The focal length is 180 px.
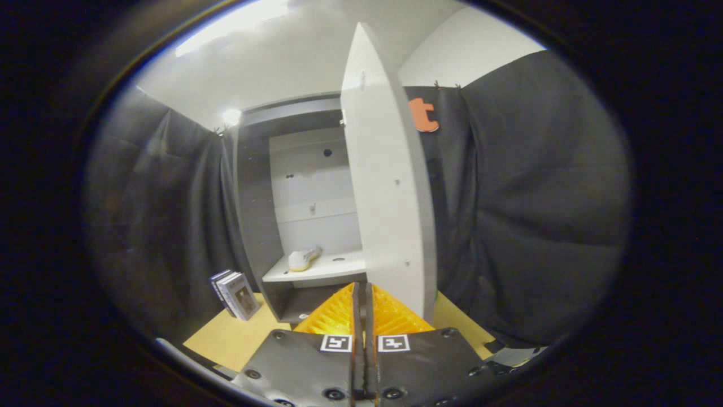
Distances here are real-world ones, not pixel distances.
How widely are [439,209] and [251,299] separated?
3.595 feet

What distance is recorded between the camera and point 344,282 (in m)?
0.790

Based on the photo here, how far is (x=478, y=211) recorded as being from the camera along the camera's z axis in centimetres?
91.0

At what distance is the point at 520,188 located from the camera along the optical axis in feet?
2.136

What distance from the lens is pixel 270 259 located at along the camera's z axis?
56.1 centimetres

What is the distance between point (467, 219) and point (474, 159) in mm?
392

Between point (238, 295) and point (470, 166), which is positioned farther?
point (470, 166)

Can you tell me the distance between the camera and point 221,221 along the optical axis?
950 mm

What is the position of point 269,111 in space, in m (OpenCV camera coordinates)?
(-0.313, -0.362, 0.447)

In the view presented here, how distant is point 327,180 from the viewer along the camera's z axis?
2.523 feet

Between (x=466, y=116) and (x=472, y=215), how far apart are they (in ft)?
2.239

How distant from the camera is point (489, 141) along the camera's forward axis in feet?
2.570

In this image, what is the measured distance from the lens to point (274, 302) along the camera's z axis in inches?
18.99

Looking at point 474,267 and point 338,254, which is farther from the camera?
point 474,267

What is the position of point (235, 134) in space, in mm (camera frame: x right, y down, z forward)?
(-386, -256, 397)

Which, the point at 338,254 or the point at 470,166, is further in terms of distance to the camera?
the point at 470,166

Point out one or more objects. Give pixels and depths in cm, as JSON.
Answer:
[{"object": "shelf", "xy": [322, 271], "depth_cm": 51.0}, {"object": "shoe cabinet", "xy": [254, 198], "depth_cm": 52.6}]

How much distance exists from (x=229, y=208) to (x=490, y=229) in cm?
155.2
